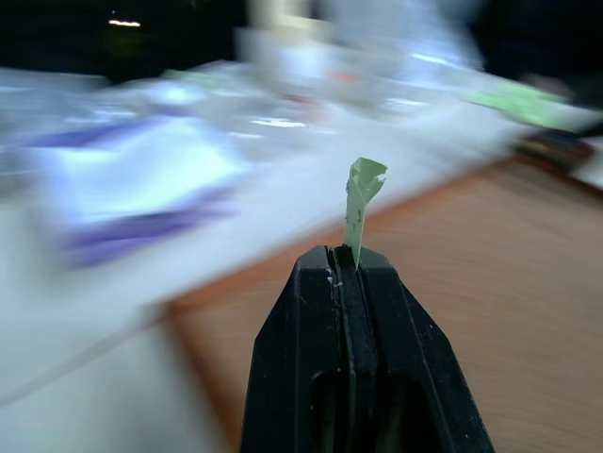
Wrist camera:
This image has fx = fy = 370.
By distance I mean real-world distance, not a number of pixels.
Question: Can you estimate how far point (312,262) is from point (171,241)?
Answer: Around 241 mm, point to point.

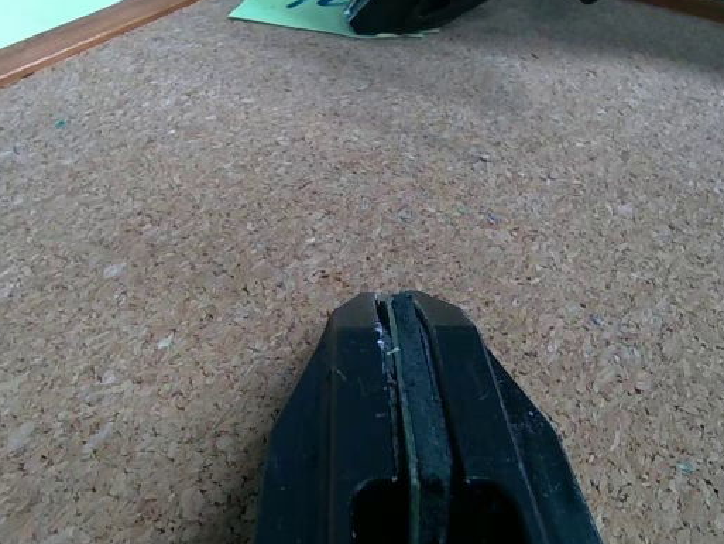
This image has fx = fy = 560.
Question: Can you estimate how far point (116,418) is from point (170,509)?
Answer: Around 20 mm, point to point.

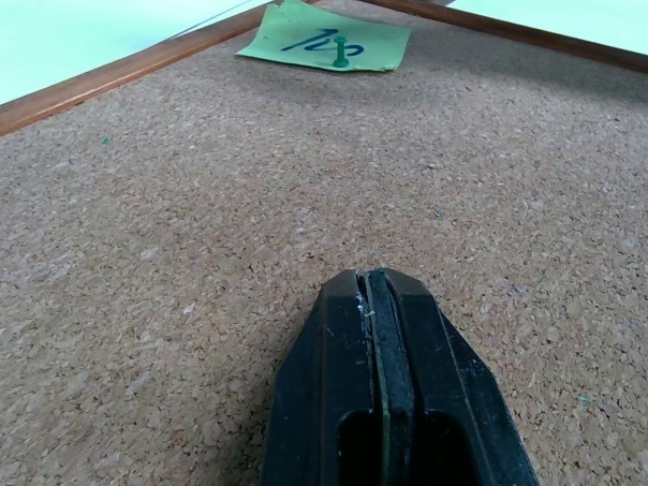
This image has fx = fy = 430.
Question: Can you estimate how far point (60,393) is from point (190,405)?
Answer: Around 29 mm, point to point.

